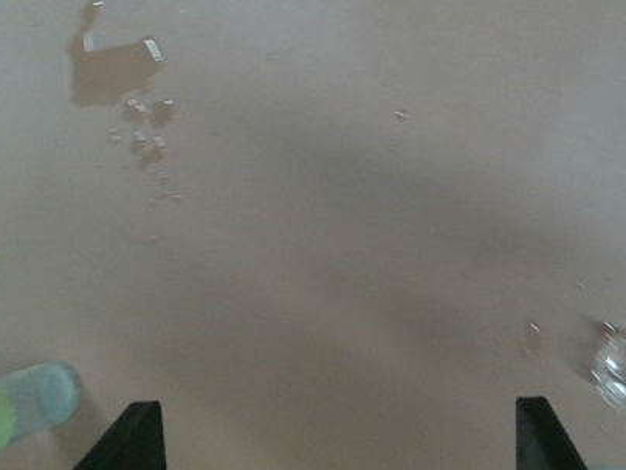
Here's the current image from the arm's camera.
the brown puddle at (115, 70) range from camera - 69.3cm
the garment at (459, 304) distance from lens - no garment in this image
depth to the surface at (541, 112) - 48.0cm
